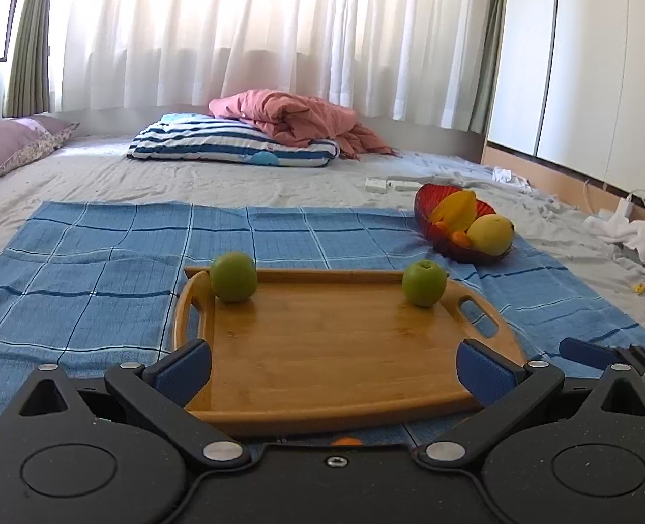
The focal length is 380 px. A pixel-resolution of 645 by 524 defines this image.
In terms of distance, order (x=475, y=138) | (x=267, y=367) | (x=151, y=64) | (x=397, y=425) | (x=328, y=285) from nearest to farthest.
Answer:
1. (x=397, y=425)
2. (x=267, y=367)
3. (x=328, y=285)
4. (x=151, y=64)
5. (x=475, y=138)

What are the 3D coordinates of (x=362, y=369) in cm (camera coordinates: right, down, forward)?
(3.8, 10.5, 36.0)

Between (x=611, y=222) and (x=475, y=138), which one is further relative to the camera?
(x=475, y=138)

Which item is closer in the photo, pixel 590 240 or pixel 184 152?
pixel 590 240

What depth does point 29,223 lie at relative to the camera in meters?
0.503

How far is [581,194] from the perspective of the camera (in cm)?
118.5

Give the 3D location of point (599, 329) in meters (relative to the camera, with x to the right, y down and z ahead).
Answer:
(0.419, 0.107, 0.458)

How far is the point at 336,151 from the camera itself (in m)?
1.229

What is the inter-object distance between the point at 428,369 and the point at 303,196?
62.4cm

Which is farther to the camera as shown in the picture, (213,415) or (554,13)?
(554,13)

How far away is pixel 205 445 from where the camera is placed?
63 millimetres

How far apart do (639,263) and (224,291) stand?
950 millimetres

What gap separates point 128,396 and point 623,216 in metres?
1.306

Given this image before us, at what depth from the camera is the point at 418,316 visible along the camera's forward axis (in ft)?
1.494

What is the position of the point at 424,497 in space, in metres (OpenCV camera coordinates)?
(0.015, 0.037, 0.050)

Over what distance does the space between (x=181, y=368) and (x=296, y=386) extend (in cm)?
23.1

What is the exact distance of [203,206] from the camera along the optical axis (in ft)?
2.190

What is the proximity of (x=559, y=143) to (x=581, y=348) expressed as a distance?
137.7 cm

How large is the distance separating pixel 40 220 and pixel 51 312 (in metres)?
0.269

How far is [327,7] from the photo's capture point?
1459 mm

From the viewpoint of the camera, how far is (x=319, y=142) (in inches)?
47.81

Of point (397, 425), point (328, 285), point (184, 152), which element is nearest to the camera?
point (397, 425)

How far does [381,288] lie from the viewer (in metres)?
0.511
